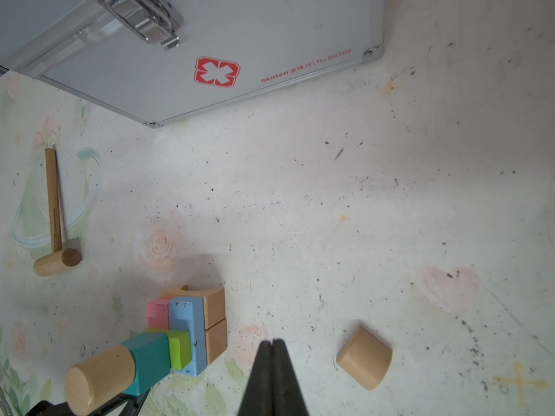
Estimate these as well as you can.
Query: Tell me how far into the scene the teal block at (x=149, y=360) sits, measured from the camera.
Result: Roughly 16.9 centimetres.
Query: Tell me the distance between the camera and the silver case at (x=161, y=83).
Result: Roughly 19.9 centimetres.
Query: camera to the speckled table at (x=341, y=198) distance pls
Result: Roughly 19.8 centimetres.
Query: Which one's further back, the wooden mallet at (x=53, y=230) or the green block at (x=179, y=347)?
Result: The wooden mallet.
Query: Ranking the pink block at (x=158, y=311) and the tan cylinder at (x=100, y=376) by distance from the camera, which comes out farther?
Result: The pink block.
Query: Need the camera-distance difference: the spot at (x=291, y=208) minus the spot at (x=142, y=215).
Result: Roughly -7.2 centimetres.
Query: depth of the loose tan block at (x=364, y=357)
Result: Roughly 17.1 centimetres.
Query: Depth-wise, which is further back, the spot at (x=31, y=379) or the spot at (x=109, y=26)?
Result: The spot at (x=31, y=379).
